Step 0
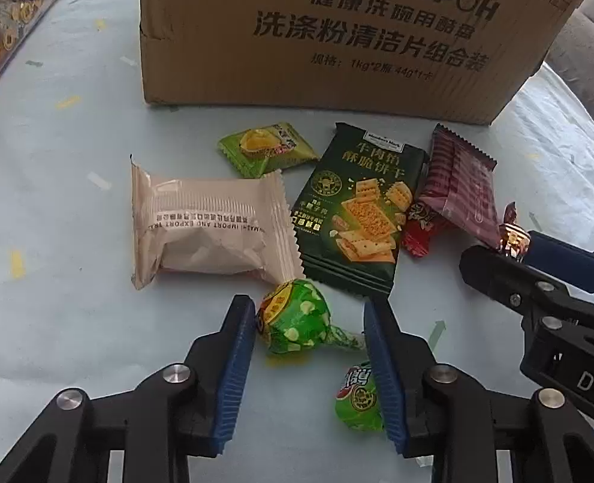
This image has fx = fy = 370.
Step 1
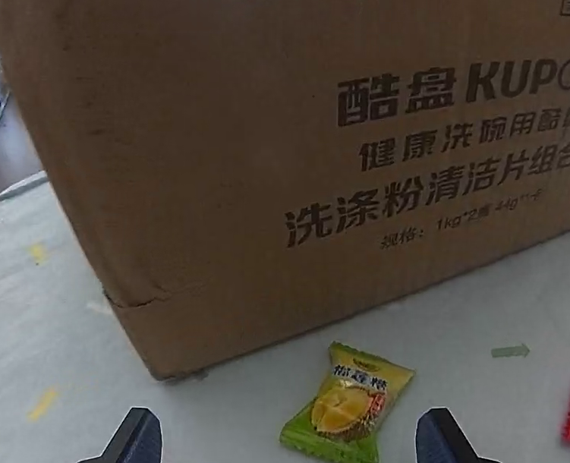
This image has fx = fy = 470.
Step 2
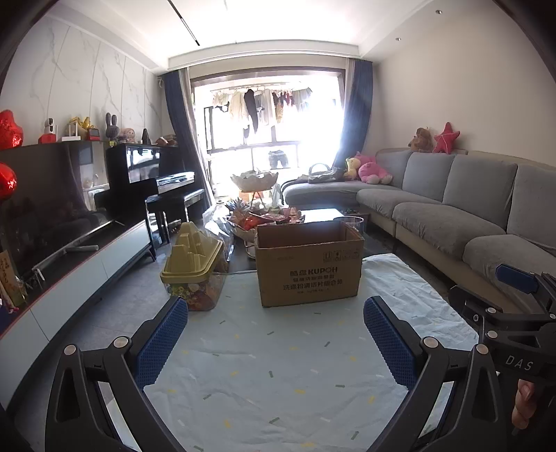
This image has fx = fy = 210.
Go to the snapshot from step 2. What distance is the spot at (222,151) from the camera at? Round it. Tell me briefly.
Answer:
Close to 414 centimetres.
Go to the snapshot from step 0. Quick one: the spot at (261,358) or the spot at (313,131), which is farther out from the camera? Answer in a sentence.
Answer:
The spot at (313,131) is deeper.
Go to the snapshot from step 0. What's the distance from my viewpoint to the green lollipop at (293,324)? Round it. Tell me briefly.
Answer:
Somewhere near 11 centimetres.
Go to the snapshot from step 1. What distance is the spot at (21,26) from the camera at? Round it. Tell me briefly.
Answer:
About 7 centimetres from the camera.
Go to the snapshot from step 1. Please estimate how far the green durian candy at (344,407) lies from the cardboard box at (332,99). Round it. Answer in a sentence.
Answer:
It comes to 9 centimetres.
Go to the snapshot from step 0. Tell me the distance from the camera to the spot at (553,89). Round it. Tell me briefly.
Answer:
Looks like 32 centimetres.
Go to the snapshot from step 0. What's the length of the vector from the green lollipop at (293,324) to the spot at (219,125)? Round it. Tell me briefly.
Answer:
Looks like 11 centimetres.
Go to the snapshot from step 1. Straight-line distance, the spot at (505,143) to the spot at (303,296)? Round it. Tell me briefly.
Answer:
Around 8 centimetres.
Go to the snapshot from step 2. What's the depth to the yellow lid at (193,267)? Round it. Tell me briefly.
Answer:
About 45 centimetres from the camera.
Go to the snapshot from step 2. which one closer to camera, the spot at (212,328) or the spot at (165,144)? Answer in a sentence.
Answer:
The spot at (212,328) is nearer.
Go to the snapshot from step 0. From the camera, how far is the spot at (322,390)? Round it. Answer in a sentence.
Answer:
I'd say 13 centimetres.
